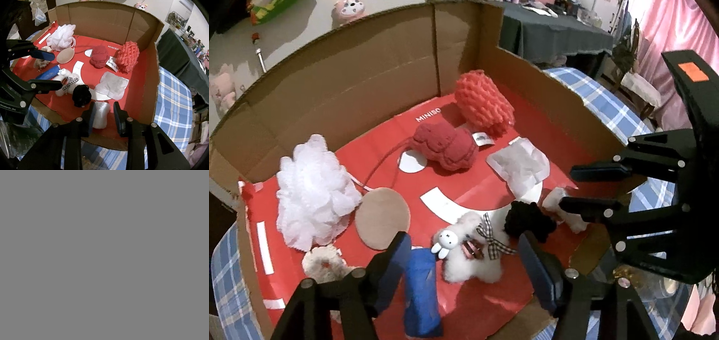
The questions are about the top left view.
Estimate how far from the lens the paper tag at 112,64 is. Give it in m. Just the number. 0.184
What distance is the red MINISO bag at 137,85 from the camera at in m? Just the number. 0.167
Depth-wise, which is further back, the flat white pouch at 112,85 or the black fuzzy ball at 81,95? flat white pouch
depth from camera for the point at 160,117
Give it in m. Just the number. 0.148
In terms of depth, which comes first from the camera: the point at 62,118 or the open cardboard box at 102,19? point at 62,118
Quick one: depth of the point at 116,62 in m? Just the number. 0.186
